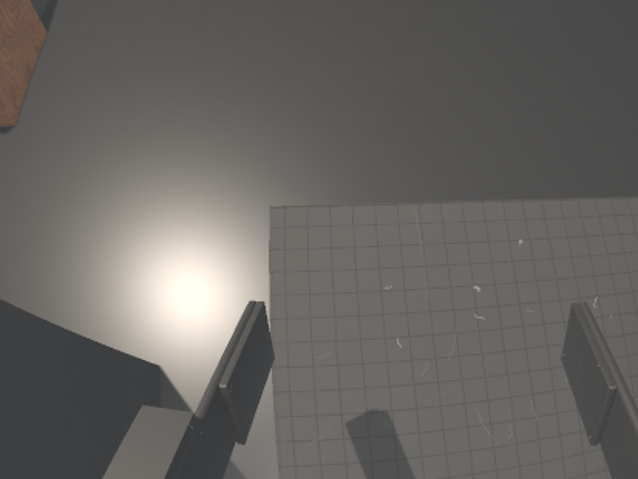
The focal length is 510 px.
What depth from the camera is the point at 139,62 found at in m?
1.147

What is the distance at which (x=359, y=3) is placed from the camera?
3.931 feet

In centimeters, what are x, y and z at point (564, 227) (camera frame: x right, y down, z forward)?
(11.0, -0.4, 21.2)

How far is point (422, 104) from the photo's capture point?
1.088 metres

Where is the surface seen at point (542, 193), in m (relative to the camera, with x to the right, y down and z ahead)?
(0.473, -0.095, 1.008)

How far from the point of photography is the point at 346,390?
0.192 metres

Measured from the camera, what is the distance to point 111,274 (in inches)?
38.20

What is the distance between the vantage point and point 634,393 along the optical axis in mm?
185

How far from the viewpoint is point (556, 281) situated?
20.4 cm

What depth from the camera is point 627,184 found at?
1.011 meters

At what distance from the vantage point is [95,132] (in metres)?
1.083

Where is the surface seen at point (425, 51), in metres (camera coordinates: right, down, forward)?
(0.244, -0.447, 1.141)
